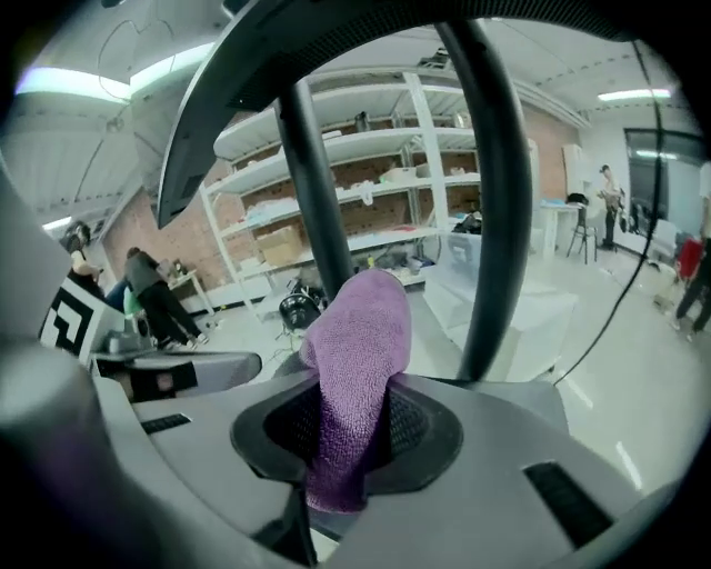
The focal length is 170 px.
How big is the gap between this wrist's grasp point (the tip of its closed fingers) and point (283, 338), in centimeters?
147.8

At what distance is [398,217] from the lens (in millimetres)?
1885

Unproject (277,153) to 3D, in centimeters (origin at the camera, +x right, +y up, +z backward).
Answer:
(-83.0, 149.0, -149.7)

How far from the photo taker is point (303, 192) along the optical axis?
0.180m

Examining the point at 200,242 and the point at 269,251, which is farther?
the point at 200,242

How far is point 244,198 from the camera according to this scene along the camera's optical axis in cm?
169.7

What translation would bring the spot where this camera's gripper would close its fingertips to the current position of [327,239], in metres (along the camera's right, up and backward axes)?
(-0.023, 0.112, -0.096)

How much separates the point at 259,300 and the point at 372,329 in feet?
8.486

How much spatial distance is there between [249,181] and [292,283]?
1.117m

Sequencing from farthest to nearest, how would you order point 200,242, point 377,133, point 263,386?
1. point 200,242
2. point 377,133
3. point 263,386

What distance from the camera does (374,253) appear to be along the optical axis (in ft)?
6.653

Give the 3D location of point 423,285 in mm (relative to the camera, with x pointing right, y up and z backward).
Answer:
(775, 22, -1720)

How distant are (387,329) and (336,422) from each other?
0.188 ft

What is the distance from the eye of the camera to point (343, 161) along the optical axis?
1.574 meters

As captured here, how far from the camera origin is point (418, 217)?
1.810 meters

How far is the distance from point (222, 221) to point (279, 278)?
42.80 inches

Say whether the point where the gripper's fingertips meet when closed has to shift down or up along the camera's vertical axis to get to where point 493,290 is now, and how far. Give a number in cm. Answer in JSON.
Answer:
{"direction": "up", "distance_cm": 4.9}

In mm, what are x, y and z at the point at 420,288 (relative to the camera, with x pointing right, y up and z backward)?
(722, -14, -1686)

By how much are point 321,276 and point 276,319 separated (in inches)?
67.66

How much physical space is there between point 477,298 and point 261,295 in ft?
8.273

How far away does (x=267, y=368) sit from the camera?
1.103m

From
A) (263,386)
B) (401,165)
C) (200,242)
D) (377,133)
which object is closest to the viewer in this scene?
(263,386)

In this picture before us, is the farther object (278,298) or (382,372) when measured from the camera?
(278,298)

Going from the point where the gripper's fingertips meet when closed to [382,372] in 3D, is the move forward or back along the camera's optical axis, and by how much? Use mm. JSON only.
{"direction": "back", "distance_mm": 28}

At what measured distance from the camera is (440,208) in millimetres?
1240

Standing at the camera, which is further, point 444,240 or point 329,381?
point 444,240

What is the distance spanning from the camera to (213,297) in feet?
7.412
